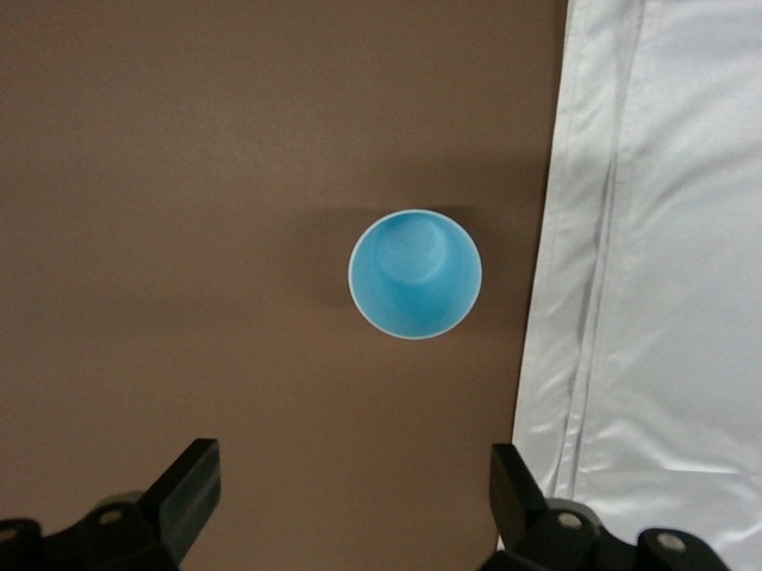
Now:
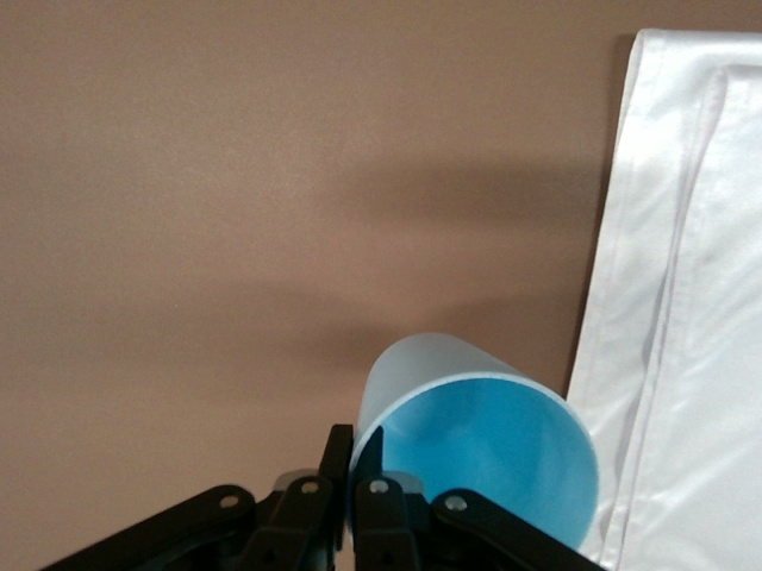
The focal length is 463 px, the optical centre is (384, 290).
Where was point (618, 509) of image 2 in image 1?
[582, 369]
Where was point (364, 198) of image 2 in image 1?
[364, 117]
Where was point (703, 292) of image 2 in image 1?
[640, 180]
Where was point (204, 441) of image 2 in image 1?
[245, 328]
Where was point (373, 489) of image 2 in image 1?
on the gripper
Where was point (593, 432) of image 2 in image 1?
[555, 305]
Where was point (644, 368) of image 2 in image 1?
[596, 247]
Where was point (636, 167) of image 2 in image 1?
[579, 79]
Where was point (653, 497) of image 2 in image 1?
[609, 357]
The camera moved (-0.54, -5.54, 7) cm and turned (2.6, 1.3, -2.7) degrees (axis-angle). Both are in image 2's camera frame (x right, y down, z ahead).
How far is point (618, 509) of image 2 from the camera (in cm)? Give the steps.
In image 1: (582, 369)
Lens distortion: small
Without the rotation = (582, 369) rotated by (-2.6, -1.3, 2.7) degrees = (567, 399)
Parallax in y = 399 - 509 = -110 px
Pixels from centre = 399 - 290 = 109 px
Depth = (focal length * move down - pixels from centre * move ahead) / parallax = (463 * (-5.54) - 109 * 7) / (-110) = (-2565.02 - 763) / (-110) = -3328.02 / (-110) = 30.3 cm
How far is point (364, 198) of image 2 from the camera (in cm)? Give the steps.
In image 1: (364, 117)
Lens distortion: small
Without the rotation = (364, 117) rotated by (-2.6, -1.3, 2.7) degrees = (361, 139)
Parallax in y = 139 - 198 = -59 px
Pixels from centre = 139 - 290 = -151 px
Depth = (focal length * move down - pixels from centre * move ahead) / parallax = (463 * (-5.54) - (-151) * 7) / (-59) = (-2565.02 - (-1057)) / (-59) = -1508.02 / (-59) = 25.6 cm
